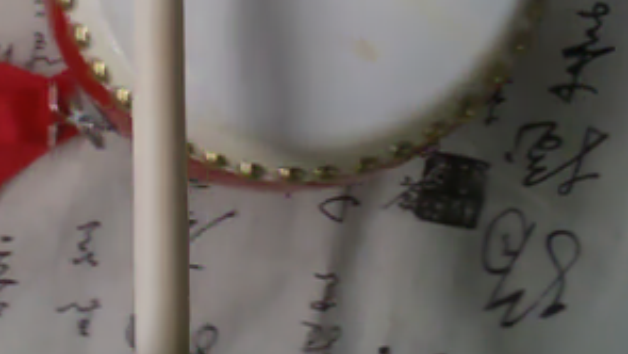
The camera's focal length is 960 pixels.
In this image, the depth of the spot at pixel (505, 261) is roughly 443 mm.
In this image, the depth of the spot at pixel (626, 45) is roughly 441 mm.
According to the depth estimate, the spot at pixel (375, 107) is 312 mm from the camera.
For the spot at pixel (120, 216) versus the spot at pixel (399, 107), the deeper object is the spot at pixel (120, 216).
